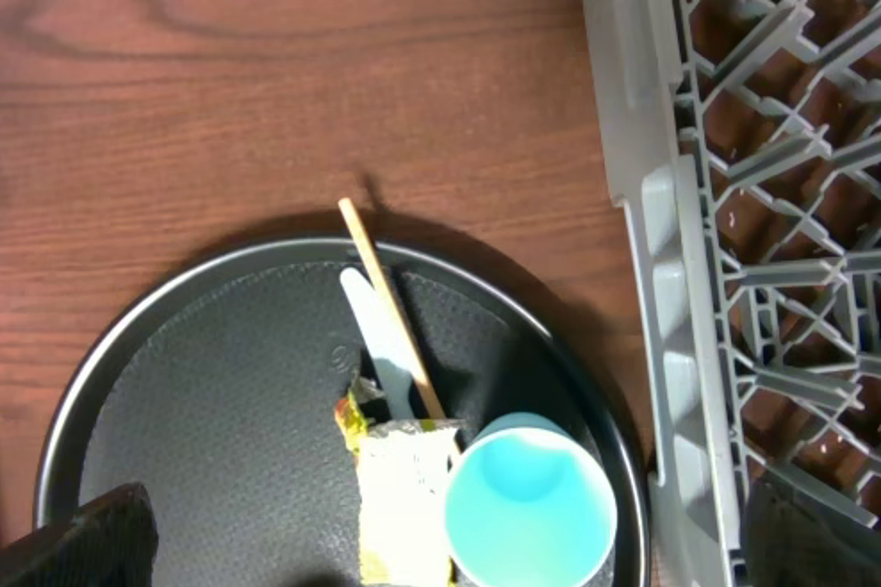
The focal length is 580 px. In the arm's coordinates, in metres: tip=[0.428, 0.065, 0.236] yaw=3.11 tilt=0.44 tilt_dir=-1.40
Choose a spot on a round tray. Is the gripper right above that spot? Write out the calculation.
Round tray: at (205, 391)
Where the gripper would land: (489, 380)
Offset right in the picture: about -0.172 m
Offset up in the picture: about -0.010 m
Picture right, in the arm's axes = (cos(yaw), sin(yaw)) = (cos(3.11), sin(3.11)) = (-1.000, 0.032)
Picture up, in the arm's axes = (-sin(yaw), cos(yaw)) = (-0.032, -1.000)
Move = offset right * picture right + offset up * picture up = -0.172 * (-1.000, 0.032) + (-0.010) * (-0.032, -1.000) = (0.172, 0.004) m
Goal = tip + move = (0.428, 0.065) + (0.172, 0.004) = (0.600, 0.069) m
Length of the move = sqrt(0.172^2 + 0.004^2) = 0.172 m
Lined up (within 0.02 m)? 0.172 >= 0.02, so no
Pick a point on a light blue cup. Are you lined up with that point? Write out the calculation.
Light blue cup: at (530, 500)
Where the gripper would land: (489, 380)
Offset right in the picture: about 0.024 m
Offset up in the picture: about -0.064 m
Picture right, in the arm's axes = (cos(yaw), sin(yaw)) = (cos(3.11), sin(3.11)) = (-1.000, 0.032)
Picture up, in the arm's axes = (-sin(yaw), cos(yaw)) = (-0.032, -1.000)
Move = offset right * picture right + offset up * picture up = 0.024 * (-1.000, 0.032) + (-0.064) * (-0.032, -1.000) = (-0.022, 0.065) m
Goal = tip + move = (0.428, 0.065) + (-0.022, 0.065) = (0.406, 0.130) m
Length of the move = sqrt((-0.022)^2 + 0.065^2) = 0.069 m
Lined up (within 0.02 m)? 0.069 >= 0.02, so no
